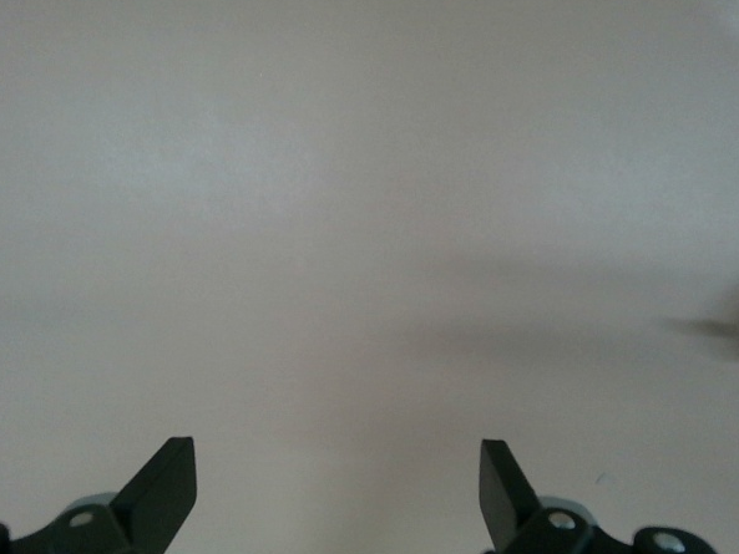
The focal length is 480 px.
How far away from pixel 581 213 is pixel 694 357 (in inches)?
9.73

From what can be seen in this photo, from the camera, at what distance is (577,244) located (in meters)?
0.598

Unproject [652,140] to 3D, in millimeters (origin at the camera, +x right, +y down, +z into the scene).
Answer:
(340, -165, 581)

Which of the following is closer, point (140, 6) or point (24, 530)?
point (140, 6)

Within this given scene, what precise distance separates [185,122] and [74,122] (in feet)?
0.430

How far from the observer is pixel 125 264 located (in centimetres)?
59.3

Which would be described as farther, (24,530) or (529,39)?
(24,530)

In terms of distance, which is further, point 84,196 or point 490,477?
point 84,196

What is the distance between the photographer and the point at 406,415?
62.8 cm

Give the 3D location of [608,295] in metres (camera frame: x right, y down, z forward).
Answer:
(0.302, 0.024, 0.609)

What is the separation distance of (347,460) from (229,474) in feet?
0.518

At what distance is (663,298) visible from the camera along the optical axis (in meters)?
0.610

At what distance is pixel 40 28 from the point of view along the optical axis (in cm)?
55.1

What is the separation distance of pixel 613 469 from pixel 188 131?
2.292 ft

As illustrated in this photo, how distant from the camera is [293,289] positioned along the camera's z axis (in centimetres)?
60.1

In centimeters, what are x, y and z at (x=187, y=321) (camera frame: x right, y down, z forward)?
(-22.9, 5.7, 60.5)

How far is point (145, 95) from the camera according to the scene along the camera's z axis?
56.4 centimetres

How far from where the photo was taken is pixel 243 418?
625 mm

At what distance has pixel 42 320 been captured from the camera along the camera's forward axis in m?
0.601

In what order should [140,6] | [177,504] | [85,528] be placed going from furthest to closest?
1. [140,6]
2. [177,504]
3. [85,528]

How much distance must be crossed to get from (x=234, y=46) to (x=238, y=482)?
0.547m

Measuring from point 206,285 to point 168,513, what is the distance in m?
0.492

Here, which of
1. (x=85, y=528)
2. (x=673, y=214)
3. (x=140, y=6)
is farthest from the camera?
(x=673, y=214)
